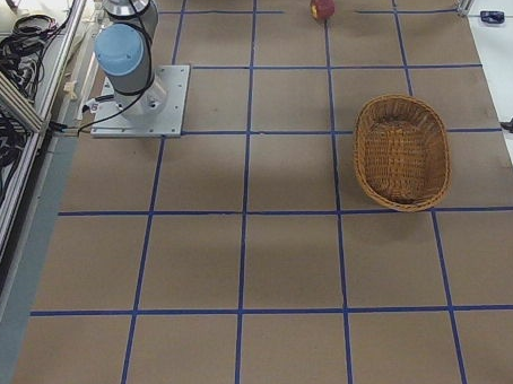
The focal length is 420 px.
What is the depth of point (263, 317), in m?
0.939
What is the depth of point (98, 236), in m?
1.035
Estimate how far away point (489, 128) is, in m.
1.184
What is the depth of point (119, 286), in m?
0.975
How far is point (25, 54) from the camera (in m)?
2.176
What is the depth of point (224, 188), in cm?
109.8
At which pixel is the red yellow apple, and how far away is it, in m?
(321, 6), 1.343 m
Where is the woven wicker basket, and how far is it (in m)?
(402, 153), 1.126 m
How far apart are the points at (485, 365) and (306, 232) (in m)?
0.477
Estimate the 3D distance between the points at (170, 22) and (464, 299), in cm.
119.9
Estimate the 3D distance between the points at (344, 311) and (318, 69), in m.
0.714
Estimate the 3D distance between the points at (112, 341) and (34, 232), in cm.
123.3
